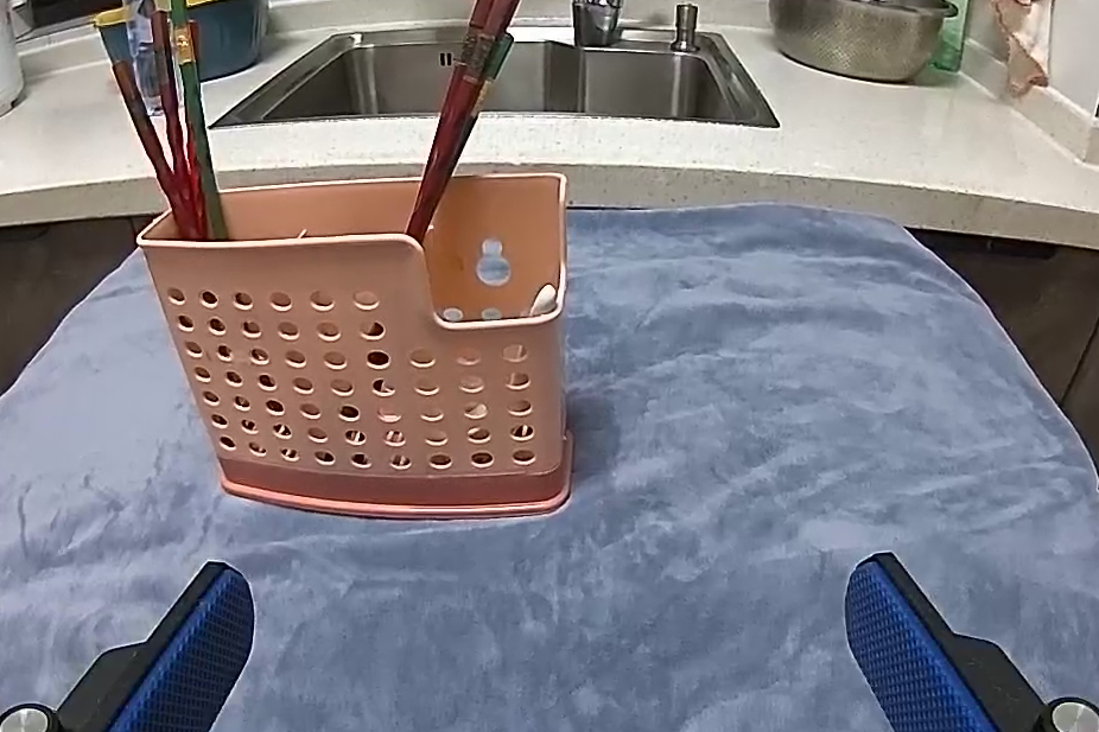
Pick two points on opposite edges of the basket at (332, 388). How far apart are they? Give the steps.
Real span: about 15.9 cm
Edges: (351, 182), (357, 514)
Apparent span = sqrt((357 - 351)^2 + (514 - 182)^2) = 332 px
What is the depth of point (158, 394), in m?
0.422
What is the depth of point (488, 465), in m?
0.332
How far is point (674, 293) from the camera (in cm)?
48.9
